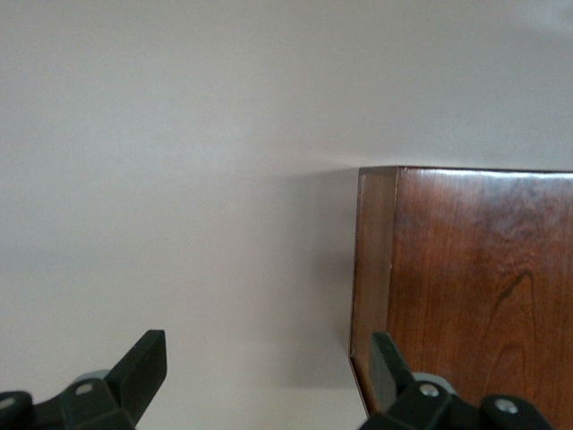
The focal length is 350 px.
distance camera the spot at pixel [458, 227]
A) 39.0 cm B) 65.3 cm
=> A) 39.0 cm
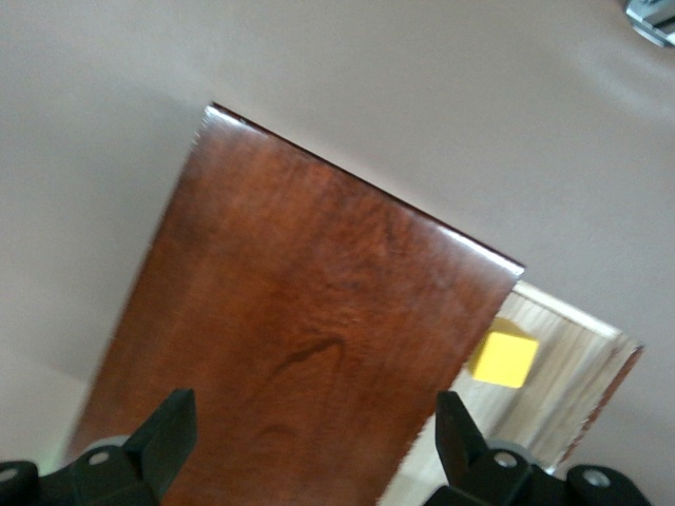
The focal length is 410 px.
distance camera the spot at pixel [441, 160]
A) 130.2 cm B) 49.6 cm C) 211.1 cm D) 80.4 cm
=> B) 49.6 cm
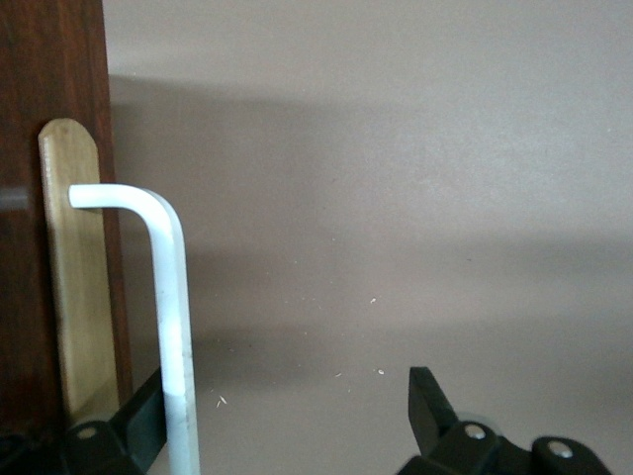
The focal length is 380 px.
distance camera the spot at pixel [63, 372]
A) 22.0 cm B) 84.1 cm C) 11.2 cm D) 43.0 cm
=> C) 11.2 cm
